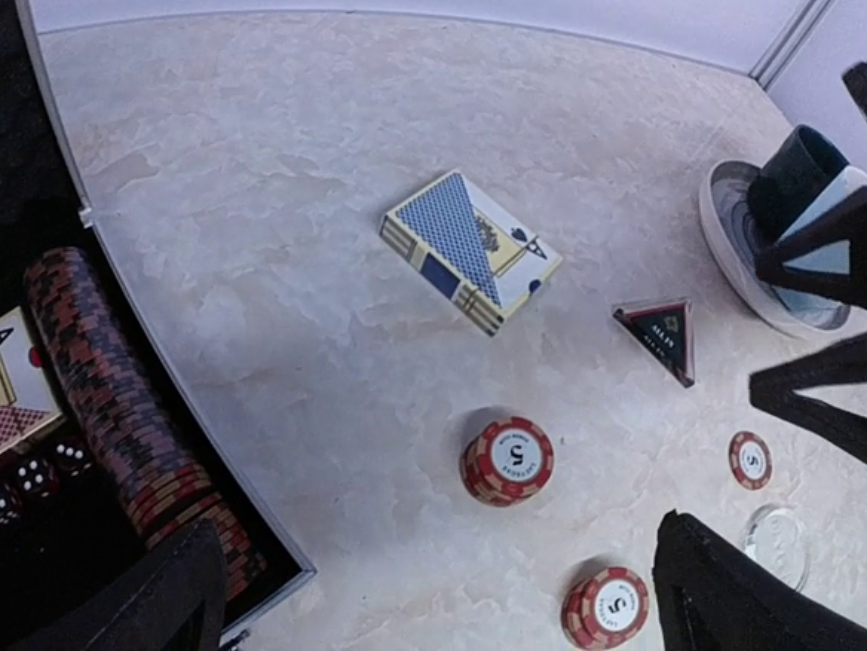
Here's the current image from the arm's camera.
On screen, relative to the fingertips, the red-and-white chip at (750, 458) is higher.
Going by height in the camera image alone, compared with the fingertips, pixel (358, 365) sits higher.
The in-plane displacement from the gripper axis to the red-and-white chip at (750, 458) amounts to 20.8 cm right and 13.5 cm down.
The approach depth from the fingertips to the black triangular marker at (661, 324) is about 21.9 cm.
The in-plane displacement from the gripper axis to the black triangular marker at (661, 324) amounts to 15.2 cm right and 7.2 cm down.
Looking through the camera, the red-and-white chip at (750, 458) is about 28.8 cm away.
